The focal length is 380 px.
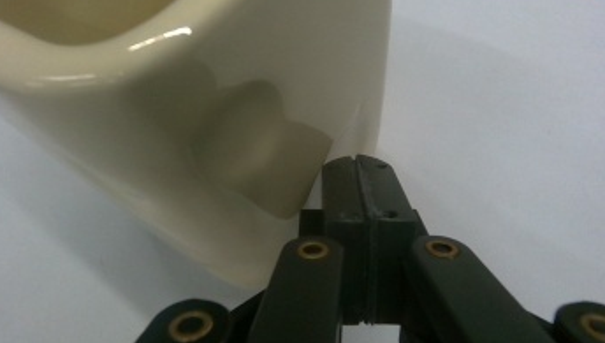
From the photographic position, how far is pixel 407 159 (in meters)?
0.152

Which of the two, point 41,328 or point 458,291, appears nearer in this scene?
point 458,291

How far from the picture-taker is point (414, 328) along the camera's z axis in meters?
0.074

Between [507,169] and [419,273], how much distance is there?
0.099 metres

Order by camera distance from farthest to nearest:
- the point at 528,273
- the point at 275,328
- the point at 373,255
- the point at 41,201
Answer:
the point at 41,201 → the point at 528,273 → the point at 373,255 → the point at 275,328

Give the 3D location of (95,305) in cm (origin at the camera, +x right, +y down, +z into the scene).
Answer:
(-7.3, 4.7, 13.8)

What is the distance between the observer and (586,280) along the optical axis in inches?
4.81

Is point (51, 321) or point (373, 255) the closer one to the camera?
point (373, 255)

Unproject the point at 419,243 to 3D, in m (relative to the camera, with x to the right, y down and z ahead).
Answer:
(0.023, 0.014, 0.073)

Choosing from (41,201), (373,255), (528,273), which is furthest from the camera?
(41,201)

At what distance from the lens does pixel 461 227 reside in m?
0.136

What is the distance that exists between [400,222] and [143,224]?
0.110m

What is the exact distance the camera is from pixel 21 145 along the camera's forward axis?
0.587 feet

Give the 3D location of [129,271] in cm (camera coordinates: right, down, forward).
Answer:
(-6.3, 3.7, 14.3)

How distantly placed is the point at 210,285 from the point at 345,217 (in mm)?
74

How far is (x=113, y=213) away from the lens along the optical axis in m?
0.156

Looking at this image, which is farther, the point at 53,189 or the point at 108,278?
the point at 53,189

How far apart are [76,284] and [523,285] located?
15.7cm

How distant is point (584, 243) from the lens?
0.128 metres

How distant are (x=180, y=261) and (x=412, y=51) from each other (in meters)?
0.138

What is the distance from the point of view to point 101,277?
0.469 ft

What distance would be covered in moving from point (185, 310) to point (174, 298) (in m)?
0.082

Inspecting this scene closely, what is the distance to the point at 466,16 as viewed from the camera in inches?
7.38
